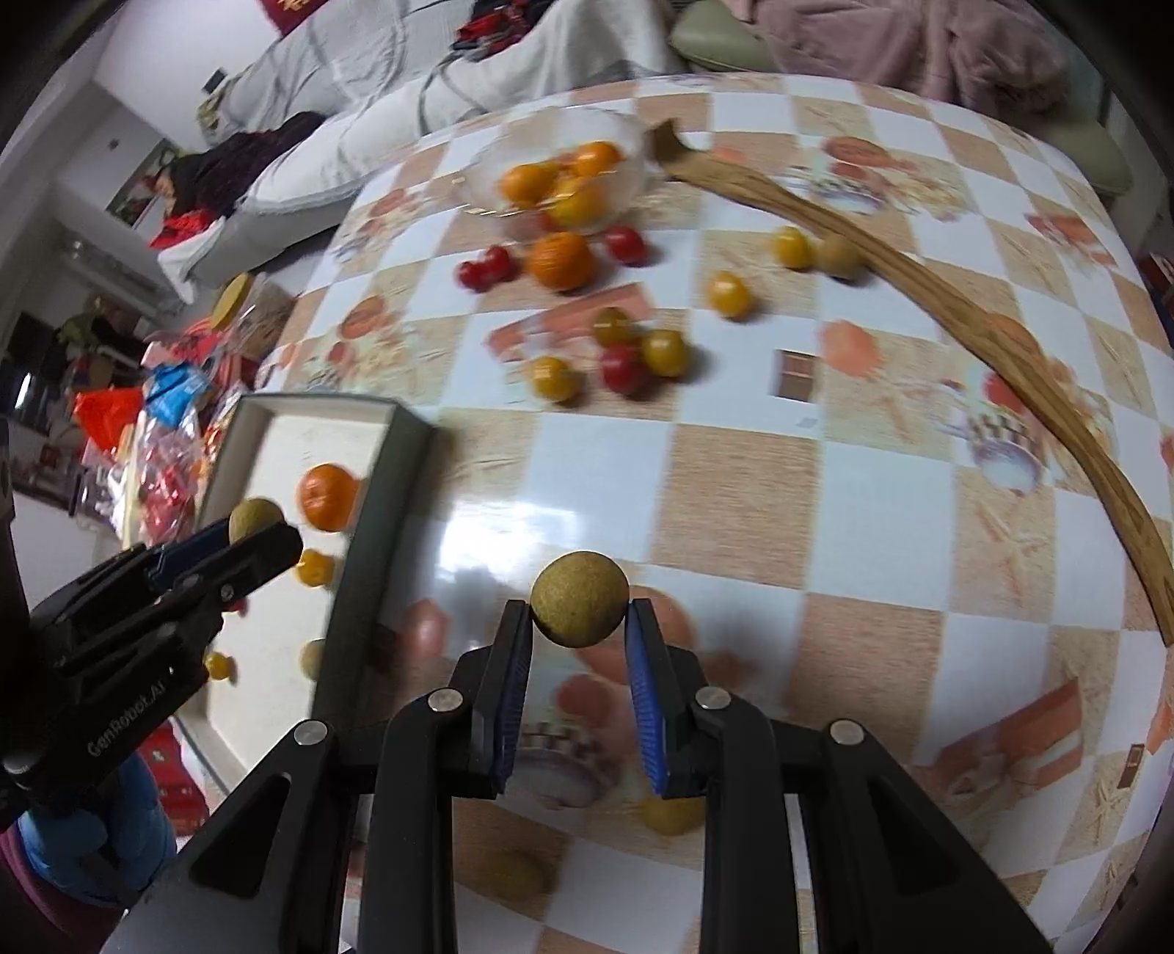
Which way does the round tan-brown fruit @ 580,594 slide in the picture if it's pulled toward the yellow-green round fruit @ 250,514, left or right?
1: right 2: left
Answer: 2: left
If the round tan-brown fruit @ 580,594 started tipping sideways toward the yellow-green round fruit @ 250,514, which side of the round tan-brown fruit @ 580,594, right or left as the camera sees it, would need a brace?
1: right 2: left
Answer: 2: left
